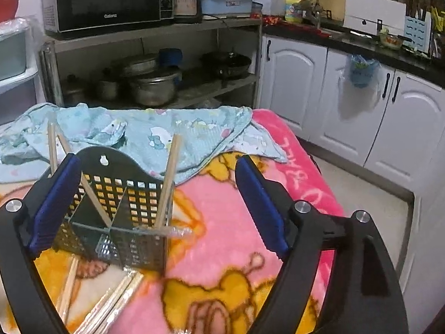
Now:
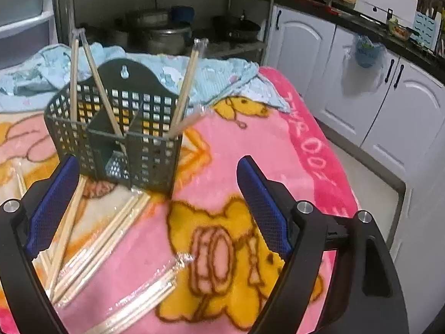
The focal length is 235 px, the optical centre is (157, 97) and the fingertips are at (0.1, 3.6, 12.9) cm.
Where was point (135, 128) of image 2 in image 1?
[120, 218]
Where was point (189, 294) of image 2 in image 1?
out of view
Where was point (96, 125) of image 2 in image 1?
[81, 212]
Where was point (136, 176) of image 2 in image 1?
[127, 258]
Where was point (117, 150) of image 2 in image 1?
[105, 237]
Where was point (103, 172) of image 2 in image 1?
[94, 254]
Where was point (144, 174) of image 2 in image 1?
[134, 257]
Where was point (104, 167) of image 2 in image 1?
[94, 250]
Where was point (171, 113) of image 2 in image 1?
[157, 197]
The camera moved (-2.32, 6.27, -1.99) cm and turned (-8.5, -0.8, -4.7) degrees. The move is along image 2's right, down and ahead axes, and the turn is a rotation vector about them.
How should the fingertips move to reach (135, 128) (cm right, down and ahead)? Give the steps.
In image 1: (120, 218)
Lens distortion: too large to triangulate
Depth by eye ≈ 29.2 cm
Right of the camera ≈ -2.9 cm
Down from the camera ≈ 3.9 cm
Offset = (right, down, depth) - fingertips = (-2.9, 3.9, 29.2) - (0.1, 3.6, 12.9) = (-3.0, 0.3, 16.3) cm
Between the fingers? no
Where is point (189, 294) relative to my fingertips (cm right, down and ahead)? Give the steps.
In image 1: out of view, so can't triangulate
Depth by eye ≈ 18.7 cm
Right of the camera ≈ 3.4 cm
Down from the camera ≈ 21.4 cm
Offset = (right, down, depth) - fingertips = (3.4, 21.4, 18.7) - (0.1, 3.6, 12.9) = (3.3, 17.8, 5.8) cm
Between the fingers? no
